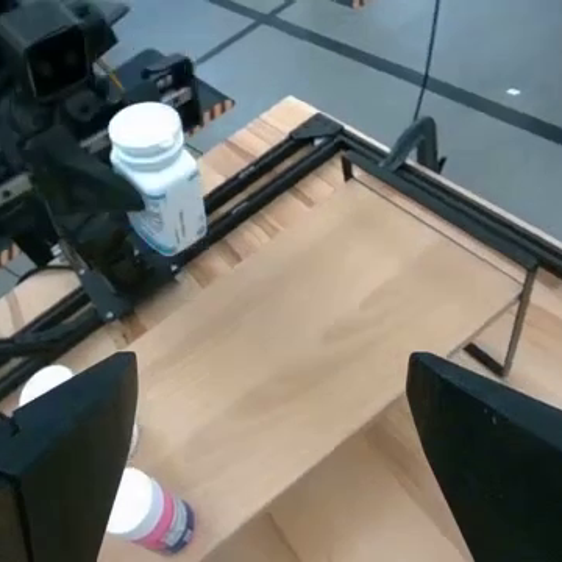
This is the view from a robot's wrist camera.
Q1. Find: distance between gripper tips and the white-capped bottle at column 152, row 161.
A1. Around 19.7cm.

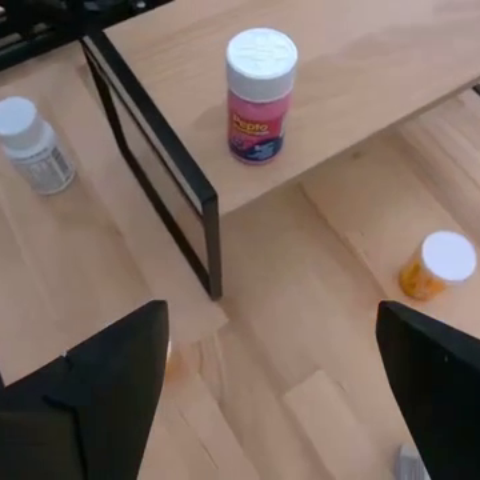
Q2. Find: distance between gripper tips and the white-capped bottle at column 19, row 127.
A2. Around 35.0cm.

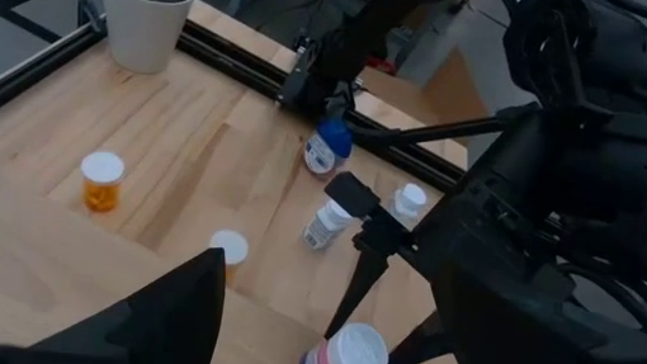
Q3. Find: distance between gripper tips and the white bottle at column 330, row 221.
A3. Around 44.5cm.

